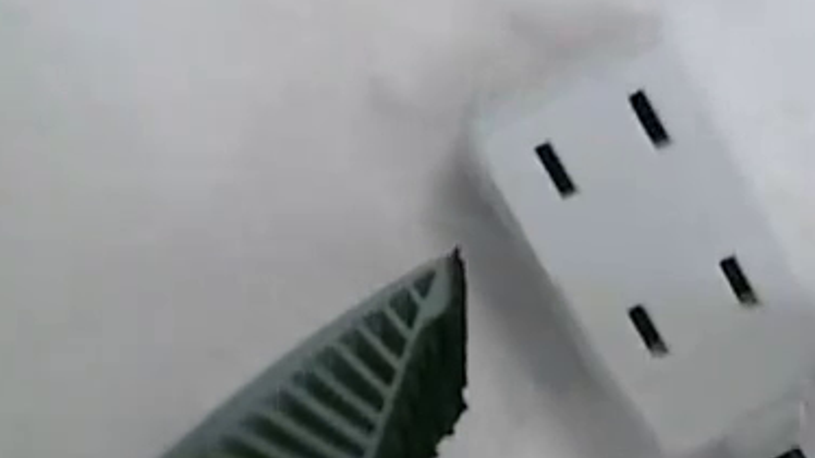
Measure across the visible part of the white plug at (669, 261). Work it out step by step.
True size: about 2.5 cm
Endpoints: (574, 319), (757, 209)
Size in pixels = sqrt((757 - 574)^2 + (319 - 209)^2) = 214 px
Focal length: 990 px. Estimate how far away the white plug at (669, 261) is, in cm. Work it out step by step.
Depth = focal length * true size / size in pixels = 990 * 2.5 / 214 = 11.6 cm
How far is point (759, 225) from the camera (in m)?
0.116
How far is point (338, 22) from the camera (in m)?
0.124
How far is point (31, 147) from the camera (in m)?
0.128
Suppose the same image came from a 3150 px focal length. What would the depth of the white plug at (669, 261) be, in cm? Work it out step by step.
Depth = focal length * true size / size in pixels = 3150 * 2.5 / 214 = 36.8 cm
